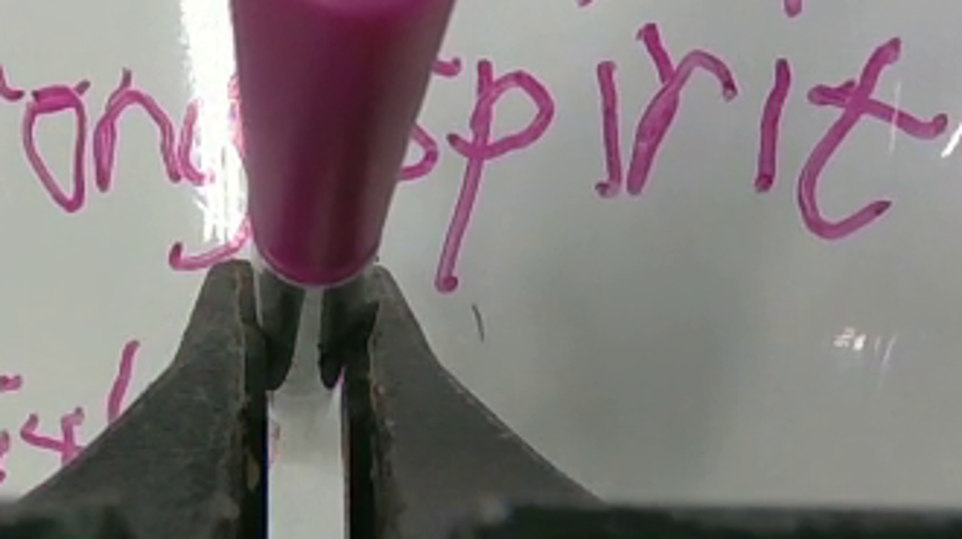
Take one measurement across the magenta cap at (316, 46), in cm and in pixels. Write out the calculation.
Actual size ~ 1.2 cm
Endpoints: (235, 21), (427, 81)
Size in pixels = sqrt((427 - 235)**2 + (81 - 21)**2) = 201 px
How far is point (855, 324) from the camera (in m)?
0.175
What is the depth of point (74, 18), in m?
0.200
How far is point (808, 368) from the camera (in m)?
0.178
